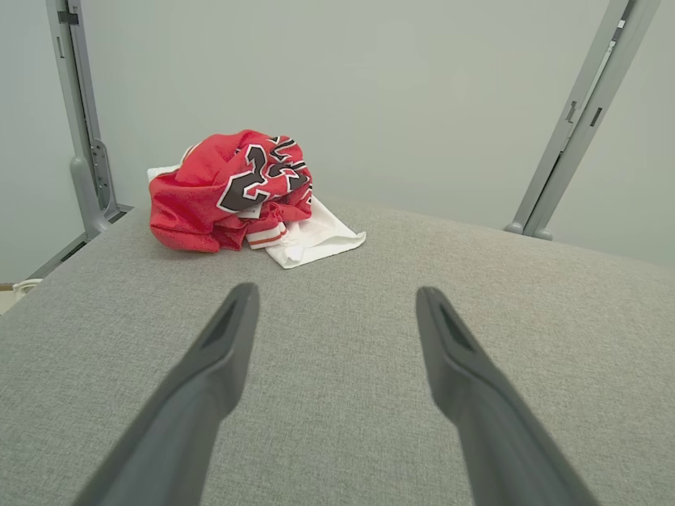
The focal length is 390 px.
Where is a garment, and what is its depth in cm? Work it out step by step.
Pixel: (241, 174)
Edge pixels: (151, 196), (311, 185)
Apparent span = sqrt((311 - 151)^2 + (196 - 185)^2) = 160 px
Physical span: about 15.3 cm
Depth = focal length * physical span / apparent span = 390 * 15.3 / 160 = 37.3 cm
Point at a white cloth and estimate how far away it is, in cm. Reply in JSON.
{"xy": [320, 236], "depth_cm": 41.3}
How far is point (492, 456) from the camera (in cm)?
6.5
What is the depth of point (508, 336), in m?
0.335
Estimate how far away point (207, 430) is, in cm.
7.3
